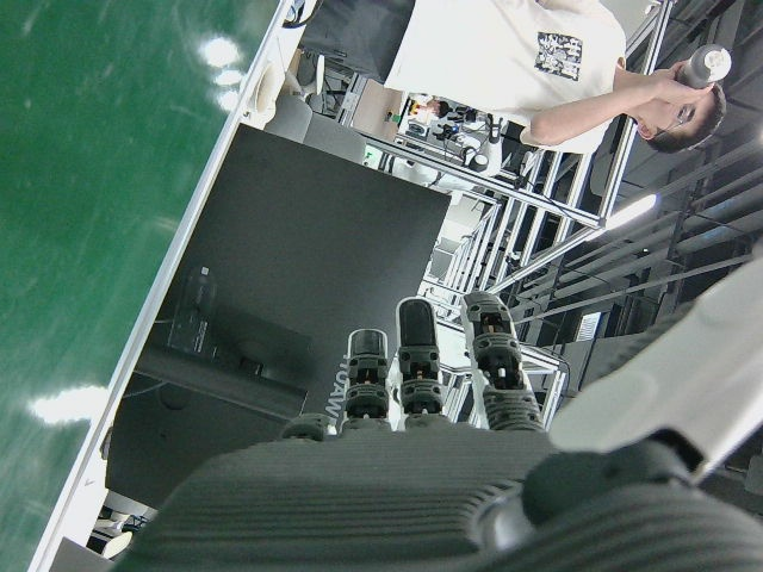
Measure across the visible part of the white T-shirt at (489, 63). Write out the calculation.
True size ≈ 51.9 cm
Edge pixels: (395, 63), (616, 63)
Size in the image = 616 - 395 = 221 px
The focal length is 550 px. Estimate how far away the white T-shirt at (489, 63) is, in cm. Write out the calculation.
Distance from the camera = focal length * true size / size in the image = 550 * 51.9 / 221 = 129.2 cm
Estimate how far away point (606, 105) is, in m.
1.28
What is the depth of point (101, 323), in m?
0.21
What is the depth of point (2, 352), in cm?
15.0
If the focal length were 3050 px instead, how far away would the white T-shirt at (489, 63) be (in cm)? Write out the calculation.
Distance from the camera = focal length * true size / size in the image = 3050 * 51.9 / 221 = 716.3 cm
